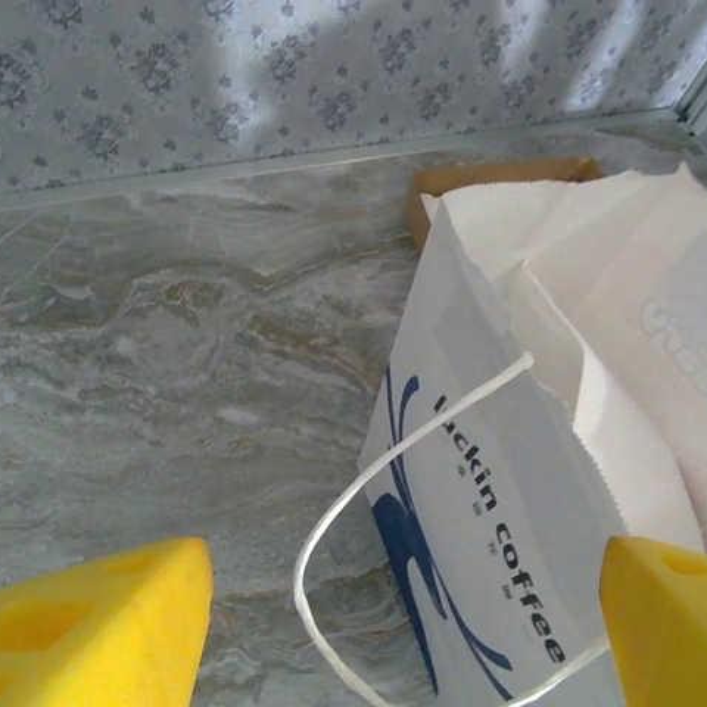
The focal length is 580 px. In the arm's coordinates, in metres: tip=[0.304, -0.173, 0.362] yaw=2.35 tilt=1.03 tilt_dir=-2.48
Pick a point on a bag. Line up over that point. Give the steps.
Bag: pixel (510, 486)
Going straight down, the gripper lands at: (303, 686)
Error right in the image ≈ 0.060 m
Error up in the image ≈ 0.055 m
Image right, in the arm's axes = (cos(yaw), sin(yaw)) = (cos(2.35), sin(2.35)) = (-0.703, 0.711)
Image up, in the arm's axes = (-sin(yaw), cos(yaw)) = (-0.711, -0.703)
Move = error right × image right + error up × image up = 0.060 × (-0.703, 0.711) + 0.055 × (-0.711, -0.703) = (-0.081, 0.004) m
Goal = tip + move = (0.304, -0.173) + (-0.081, 0.004) = (0.223, -0.169) m
Length of the move = √((-0.081)² + 0.004²) = 0.081 m
Lined up to begin with (within 0.02 m)? 0.081 ≥ 0.02, so no
